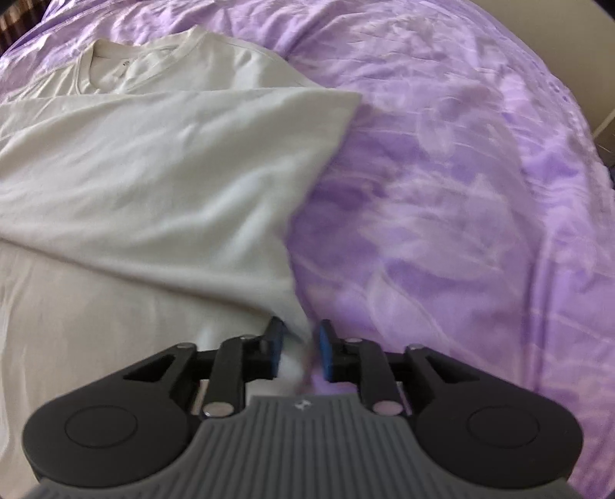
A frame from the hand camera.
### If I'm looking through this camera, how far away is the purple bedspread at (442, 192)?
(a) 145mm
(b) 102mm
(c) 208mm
c

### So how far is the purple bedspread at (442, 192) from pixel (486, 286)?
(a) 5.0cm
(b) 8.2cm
b

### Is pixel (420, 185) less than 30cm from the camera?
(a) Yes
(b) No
a

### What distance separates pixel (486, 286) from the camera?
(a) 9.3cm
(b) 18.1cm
b

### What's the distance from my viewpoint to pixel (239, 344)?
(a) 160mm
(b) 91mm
b

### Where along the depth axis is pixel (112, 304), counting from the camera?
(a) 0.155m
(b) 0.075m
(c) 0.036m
a

